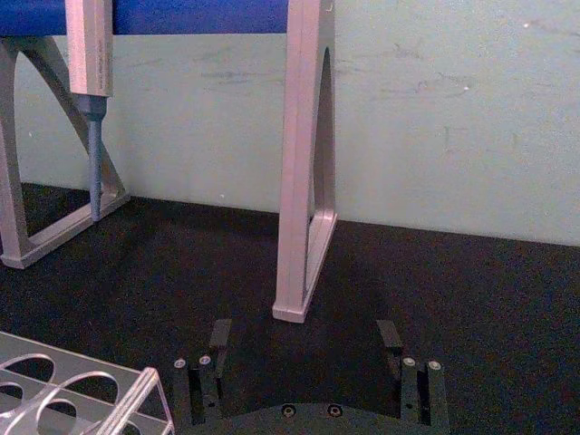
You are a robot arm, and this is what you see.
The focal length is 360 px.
The z-distance from the camera to point (345,34) is 34 centimetres.
Point (252,64) appears at a camera distance of 38 centimetres.
Of point (440,343) and point (173,147), the one in front from the camera's view is point (440,343).
Between point (567,269) and point (533,308), the one that comes first in depth is point (533,308).
Point (306,22) lies at roughly 22 centimetres from the camera.
